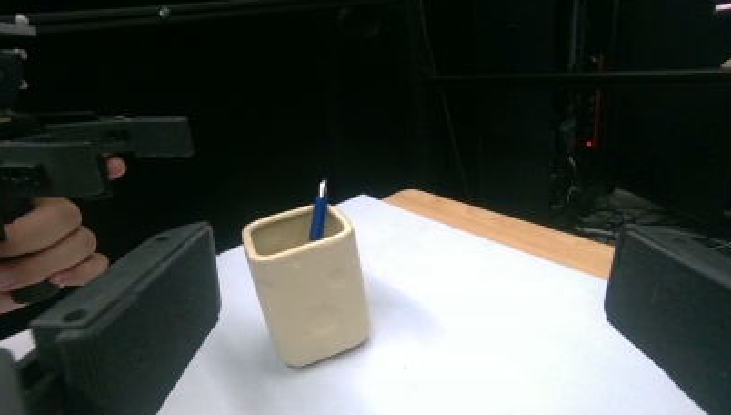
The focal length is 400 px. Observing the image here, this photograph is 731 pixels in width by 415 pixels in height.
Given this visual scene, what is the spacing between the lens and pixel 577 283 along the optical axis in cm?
38.3

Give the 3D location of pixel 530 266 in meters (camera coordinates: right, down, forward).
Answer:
(0.176, 0.063, 0.420)

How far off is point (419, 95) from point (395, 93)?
131mm

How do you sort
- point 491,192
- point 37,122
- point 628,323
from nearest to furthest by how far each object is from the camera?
point 628,323
point 37,122
point 491,192

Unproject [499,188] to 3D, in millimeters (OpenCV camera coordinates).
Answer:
(545, -78, 1609)

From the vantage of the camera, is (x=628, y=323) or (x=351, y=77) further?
(x=351, y=77)

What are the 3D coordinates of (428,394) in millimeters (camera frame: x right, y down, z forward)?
(46, 136, 286)

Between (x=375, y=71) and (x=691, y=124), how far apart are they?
1225 millimetres

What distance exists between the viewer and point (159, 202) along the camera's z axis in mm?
1086

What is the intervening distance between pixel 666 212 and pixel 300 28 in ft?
5.974

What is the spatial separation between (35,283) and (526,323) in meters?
0.364

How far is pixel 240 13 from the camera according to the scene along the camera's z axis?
3.683 feet

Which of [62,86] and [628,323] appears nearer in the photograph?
[628,323]

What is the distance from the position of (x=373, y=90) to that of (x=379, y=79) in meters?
0.050

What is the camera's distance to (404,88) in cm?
150.2

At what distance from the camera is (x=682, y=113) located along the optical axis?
152.0cm

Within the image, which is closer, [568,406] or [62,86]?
[568,406]

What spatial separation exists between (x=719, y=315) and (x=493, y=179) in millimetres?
1605

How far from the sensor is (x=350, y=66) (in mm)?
1424

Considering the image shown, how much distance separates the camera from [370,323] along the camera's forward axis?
368mm

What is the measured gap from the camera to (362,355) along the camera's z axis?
1.083ft

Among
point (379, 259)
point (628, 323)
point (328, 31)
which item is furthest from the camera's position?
point (328, 31)

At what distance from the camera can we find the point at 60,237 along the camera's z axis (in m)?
0.248
